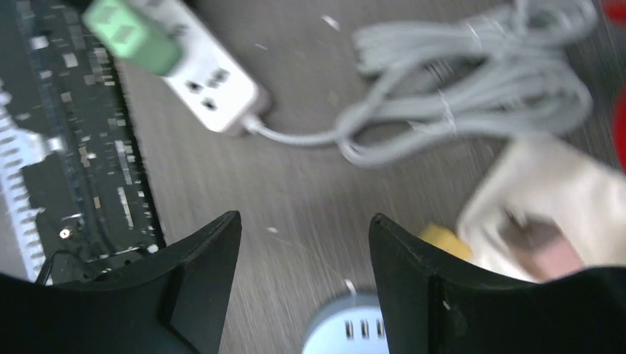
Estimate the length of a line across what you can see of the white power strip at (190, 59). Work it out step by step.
Real size: about 4.9 cm
Edge pixels: (166, 82), (215, 37)
Size in the image = sqrt((215 - 166)^2 + (82 - 37)^2) = 67 px
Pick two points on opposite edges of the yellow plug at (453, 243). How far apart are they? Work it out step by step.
Real size: about 4.1 cm
Edge pixels: (424, 229), (472, 253)
Size in the image = sqrt((472 - 424)^2 + (253 - 229)^2) = 54 px
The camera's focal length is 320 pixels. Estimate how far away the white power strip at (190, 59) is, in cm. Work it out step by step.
Distance = focal length * real size / size in the image = 320 * 4.9 / 67 = 23.4 cm
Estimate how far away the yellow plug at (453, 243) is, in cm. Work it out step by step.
Distance = focal length * real size / size in the image = 320 * 4.1 / 54 = 24.3 cm
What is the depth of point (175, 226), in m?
0.28
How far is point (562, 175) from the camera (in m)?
0.25
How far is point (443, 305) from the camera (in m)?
0.07
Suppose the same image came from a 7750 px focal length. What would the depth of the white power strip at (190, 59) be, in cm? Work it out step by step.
Distance = focal length * real size / size in the image = 7750 * 4.9 / 67 = 566.8 cm
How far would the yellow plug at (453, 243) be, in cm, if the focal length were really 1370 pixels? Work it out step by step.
Distance = focal length * real size / size in the image = 1370 * 4.1 / 54 = 104.0 cm
